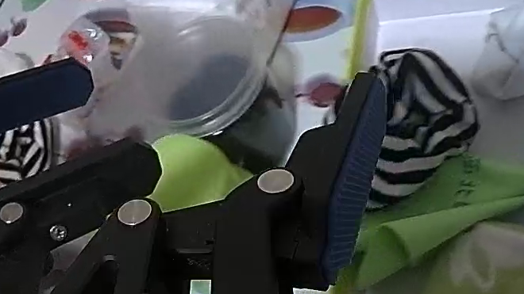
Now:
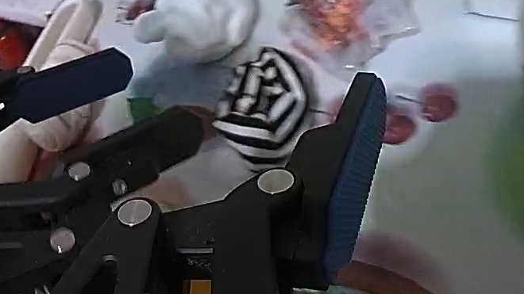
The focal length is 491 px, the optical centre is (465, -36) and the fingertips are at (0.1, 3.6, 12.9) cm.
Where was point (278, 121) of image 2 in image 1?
[28, 165]
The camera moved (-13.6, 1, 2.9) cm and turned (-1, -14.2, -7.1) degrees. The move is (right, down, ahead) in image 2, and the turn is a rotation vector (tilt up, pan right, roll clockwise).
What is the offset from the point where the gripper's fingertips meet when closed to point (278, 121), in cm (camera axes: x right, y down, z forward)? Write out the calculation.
Same point in image 1: (28, 165)
Lens distortion: too large to triangulate
Depth by eye ≈ 22.2 cm
Right of the camera ≈ -9.3 cm
Down from the camera ≈ 7.9 cm
From the fingertips = (right, down, depth) - fingertips = (-9.3, 7.9, 22.2) - (0.1, 3.6, 12.9) = (-9.4, 4.3, 9.3) cm
Between the fingers? no
